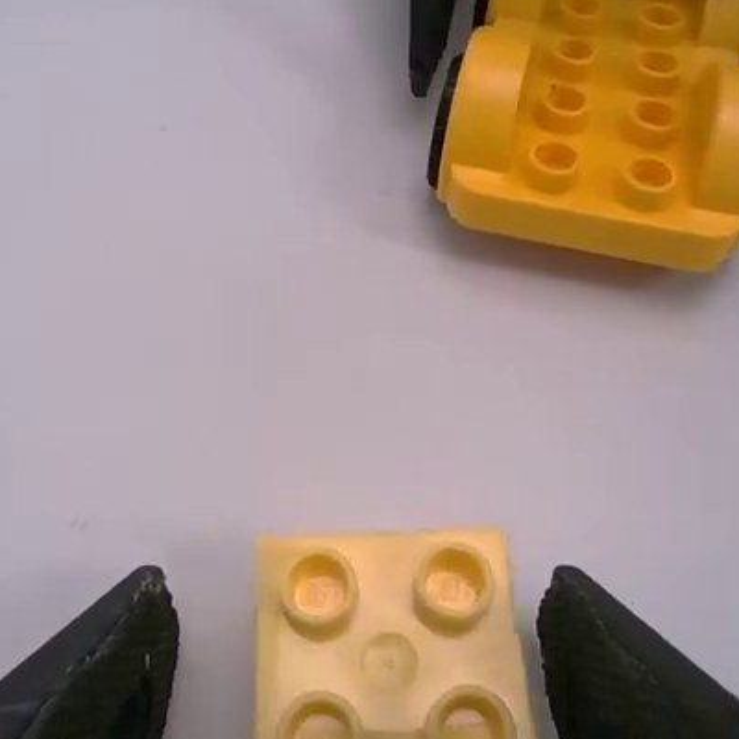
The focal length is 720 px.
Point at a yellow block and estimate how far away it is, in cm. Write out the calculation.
Location: (392, 666)
Opposite edges: (257, 655), (521, 655)
Size in pixels = 521 - 257 = 264 px
Actual size ≈ 3.0 cm
Distance = focal length × actual size / size in pixels = 720 × 3.0 / 264 = 8.2 cm
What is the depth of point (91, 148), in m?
0.16
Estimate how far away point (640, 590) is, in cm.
10.9
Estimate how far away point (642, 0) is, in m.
0.15
